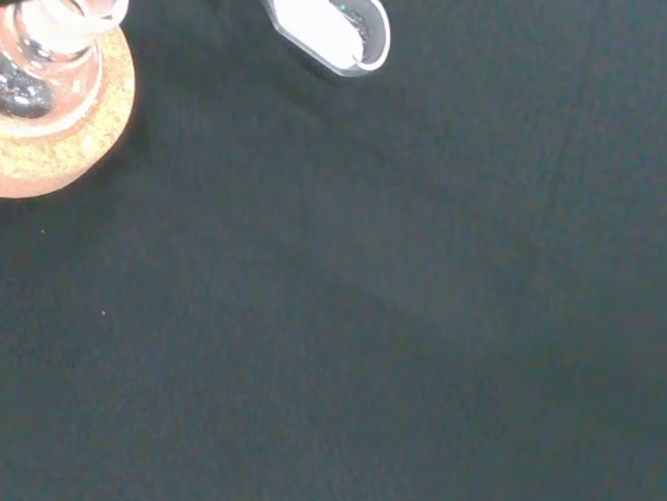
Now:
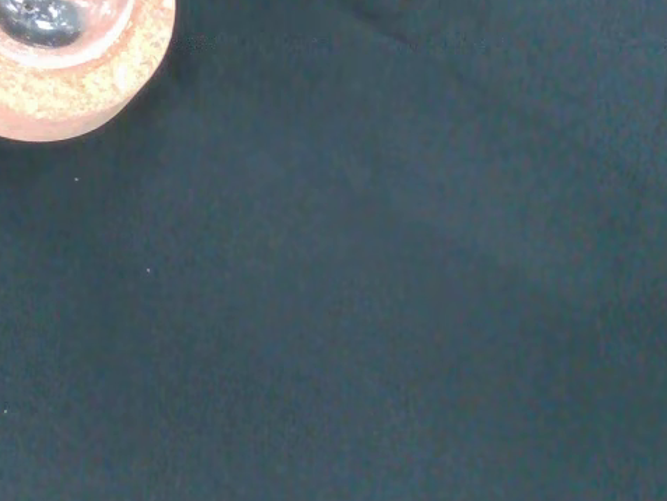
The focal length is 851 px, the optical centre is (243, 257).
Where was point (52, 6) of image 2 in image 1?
[30, 85]
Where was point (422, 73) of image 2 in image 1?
[346, 149]
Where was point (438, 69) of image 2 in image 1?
[359, 146]
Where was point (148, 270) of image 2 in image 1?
[103, 313]
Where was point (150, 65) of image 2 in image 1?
[111, 136]
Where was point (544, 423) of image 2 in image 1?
[449, 457]
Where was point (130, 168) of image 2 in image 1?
[90, 223]
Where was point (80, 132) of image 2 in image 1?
[49, 190]
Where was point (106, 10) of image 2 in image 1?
[76, 89]
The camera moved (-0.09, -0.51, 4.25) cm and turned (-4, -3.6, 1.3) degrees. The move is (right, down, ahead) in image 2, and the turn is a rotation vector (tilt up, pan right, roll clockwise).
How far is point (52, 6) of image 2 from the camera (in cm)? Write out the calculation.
In image 1: (30, 85)
Lens distortion: small
With the camera's turn undone = (30, 85) rotated by (4, 3.6, -1.3) degrees = (79, 29)
Parallax in x = 79 - 52 = 27 px
Pixels from centre = 79 - 243 = -164 px
Depth = (focal length * move right - pixels from centre * move ahead) / parallax = (851 * (-0.09) - (-164) * 4.25) / 27 = (-76.59 - (-697)) / 27 = 620.41 / 27 = 23.0 cm
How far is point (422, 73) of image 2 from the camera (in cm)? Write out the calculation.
In image 1: (346, 149)
Lens distortion: small
With the camera's turn undone = (346, 149) rotated by (4, 3.6, -1.3) degrees = (399, 84)
Parallax in x = 399 - 422 = -23 px
Pixels from centre = 399 - 243 = 156 px
Depth = (focal length * move right - pixels from centre * move ahead) / parallax = (851 * (-0.09) - 156 * 4.25) / (-23) = (-76.59 - 663) / (-23) = -739.59 / (-23) = 32.2 cm
